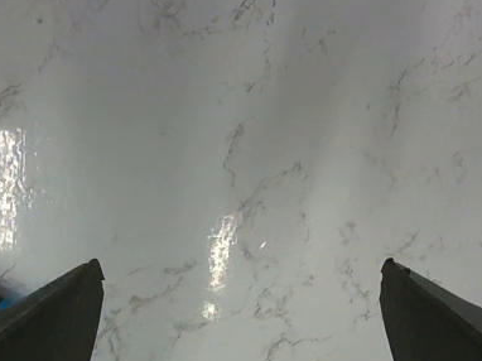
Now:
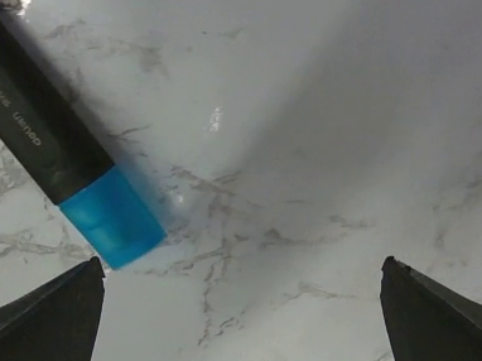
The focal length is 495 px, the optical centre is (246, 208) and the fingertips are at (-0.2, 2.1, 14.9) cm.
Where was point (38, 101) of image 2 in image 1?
out of view
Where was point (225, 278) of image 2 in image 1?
[123, 344]
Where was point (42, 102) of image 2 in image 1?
out of view
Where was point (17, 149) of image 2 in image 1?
out of view
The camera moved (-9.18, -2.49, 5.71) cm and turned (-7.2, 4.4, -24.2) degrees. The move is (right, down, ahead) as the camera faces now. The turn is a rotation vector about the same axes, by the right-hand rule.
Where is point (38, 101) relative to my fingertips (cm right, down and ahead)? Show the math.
Same point in image 1: out of view, so can't triangulate
Depth ~ 15.8 cm
Right of the camera = (x - centre x) * depth / focal length = (38 - 246) * 15.8 / 495 = -6.6 cm
Down from the camera = (y - centre y) * depth / focal length = (101 - 208) * 15.8 / 495 = -3.4 cm
From the fingertips = (right, down, depth) - fingertips = (-6.6, -3.4, 15.8) - (-0.2, 2.1, 14.9) = (-6.4, -5.5, 0.9) cm
Would closing now pinch that exact spot? no
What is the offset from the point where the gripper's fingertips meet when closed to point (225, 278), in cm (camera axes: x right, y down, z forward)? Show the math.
Same point in image 1: (123, 344)
Lens distortion: small
With the camera's turn undone = (123, 344) rotated by (7.2, -4.4, 24.2) degrees = (53, 213)
Disparity in x = 53 - 225 = -172 px
Pixels from centre = 53 - 246 = -193 px
Depth = (focal length * move right - pixels from centre * move ahead) / disparity = (495 * (-9.18) - (-193) * 5.71) / (-172) = (-4544.1 - (-1102.03)) / (-172) = -3442.07 / (-172) = 20.0 cm
Right of the camera = (x - centre x) * depth / focal length = (225 - 246) * 20.0 / 495 = -0.8 cm
Down from the camera = (y - centre y) * depth / focal length = (278 - 208) * 20.0 / 495 = 2.8 cm
From the fingertips = (right, down, depth) - fingertips = (-0.8, 2.8, 20.0) - (-0.2, 2.1, 14.9) = (-0.6, 0.7, 5.1) cm
Would closing now pinch that exact spot? no
